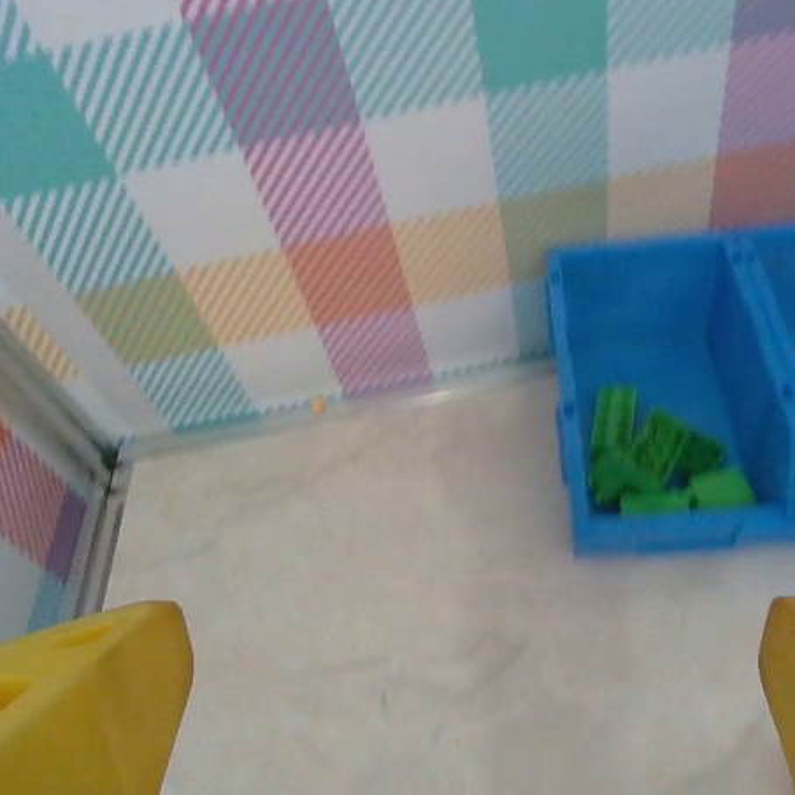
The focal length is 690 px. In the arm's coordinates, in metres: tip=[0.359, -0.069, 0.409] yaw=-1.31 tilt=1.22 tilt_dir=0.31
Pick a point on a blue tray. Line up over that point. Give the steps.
Blue tray: pixel (690, 532)
Where the gripper would land: below the picture
Error right in the picture ≈ 0.106 m
Error up in the picture ≈ 0.203 m
Picture right, in the arm's axes = (cos(yaw), sin(yaw)) = (cos(-1.31), sin(-1.31)) = (0.258, -0.966)
Picture up, in the arm's axes = (-sin(yaw), cos(yaw)) = (0.966, 0.258)
Move = error right × picture right + error up × picture up = 0.106 × (0.258, -0.966) + 0.203 × (0.966, 0.258) = (0.223, -0.050) m
New position = tip + move = (0.359, -0.069) + (0.223, -0.050) = (0.582, -0.119) m
Distance to move = √(0.223² + (-0.050)²) = 0.229 m
Lined up already (within 0.02 m)? 0.229 ≥ 0.02, so no
